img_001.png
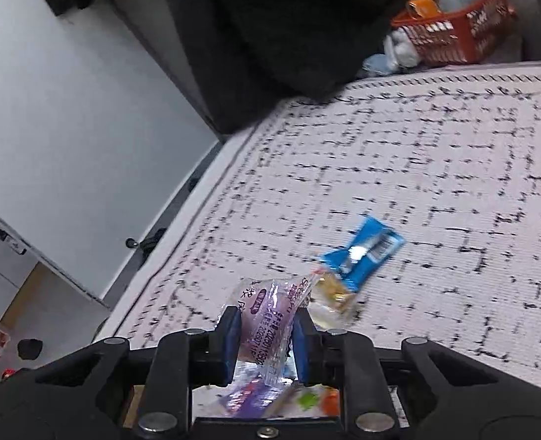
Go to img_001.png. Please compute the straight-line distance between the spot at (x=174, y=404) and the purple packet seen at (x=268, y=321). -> 6.9 cm
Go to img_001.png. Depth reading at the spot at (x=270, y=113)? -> 58.1 cm
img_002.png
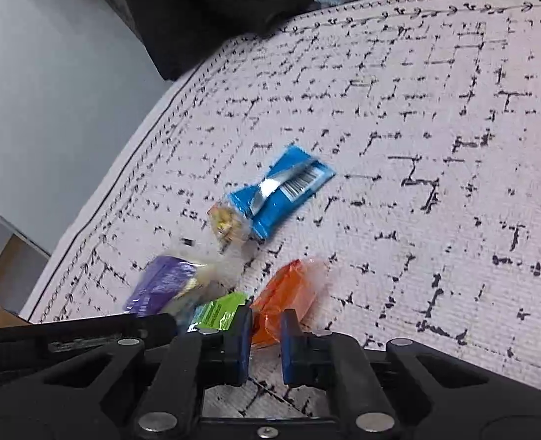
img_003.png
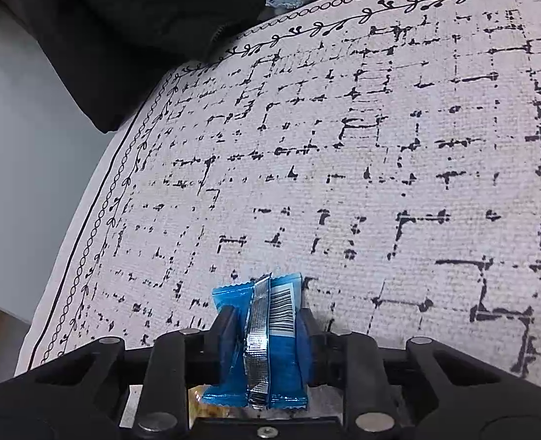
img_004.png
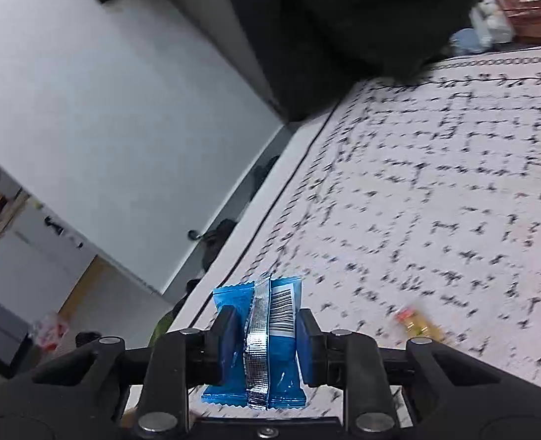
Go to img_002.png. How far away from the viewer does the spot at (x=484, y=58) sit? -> 21.1 cm
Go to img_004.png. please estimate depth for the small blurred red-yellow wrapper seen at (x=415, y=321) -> 23.2 cm
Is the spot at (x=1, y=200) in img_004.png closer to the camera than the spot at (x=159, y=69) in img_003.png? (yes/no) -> no
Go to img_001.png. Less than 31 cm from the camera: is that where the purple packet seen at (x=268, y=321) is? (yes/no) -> yes
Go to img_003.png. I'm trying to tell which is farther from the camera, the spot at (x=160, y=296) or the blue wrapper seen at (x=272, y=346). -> the spot at (x=160, y=296)
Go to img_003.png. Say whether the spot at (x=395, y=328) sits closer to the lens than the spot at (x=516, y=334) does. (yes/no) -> no
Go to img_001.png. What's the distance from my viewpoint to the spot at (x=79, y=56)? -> 117.0 cm
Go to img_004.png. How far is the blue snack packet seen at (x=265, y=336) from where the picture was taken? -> 11.8 cm
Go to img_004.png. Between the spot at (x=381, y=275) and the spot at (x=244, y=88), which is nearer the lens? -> the spot at (x=381, y=275)
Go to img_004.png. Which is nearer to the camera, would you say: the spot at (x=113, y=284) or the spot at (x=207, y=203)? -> the spot at (x=207, y=203)
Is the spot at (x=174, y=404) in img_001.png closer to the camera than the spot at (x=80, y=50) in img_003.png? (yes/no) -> yes
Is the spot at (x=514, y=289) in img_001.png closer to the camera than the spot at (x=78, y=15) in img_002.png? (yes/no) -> yes
